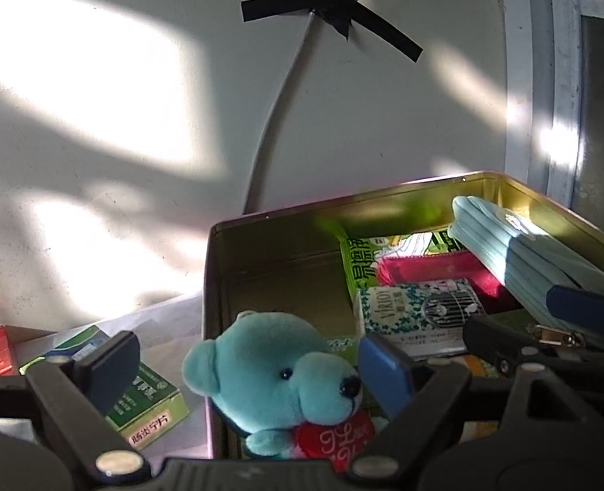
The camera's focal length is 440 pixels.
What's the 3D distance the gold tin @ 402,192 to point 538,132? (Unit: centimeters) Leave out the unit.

24.1

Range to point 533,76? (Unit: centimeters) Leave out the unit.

45.3

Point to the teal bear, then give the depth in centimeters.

280,382, 19.3 centimeters

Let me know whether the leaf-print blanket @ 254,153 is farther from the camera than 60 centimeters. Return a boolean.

Can't see any leaf-print blanket

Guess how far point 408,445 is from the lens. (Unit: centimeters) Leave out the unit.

6.8

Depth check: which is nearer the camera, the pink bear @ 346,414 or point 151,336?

Can't see any pink bear

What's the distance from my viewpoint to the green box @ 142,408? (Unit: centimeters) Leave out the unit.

24.8

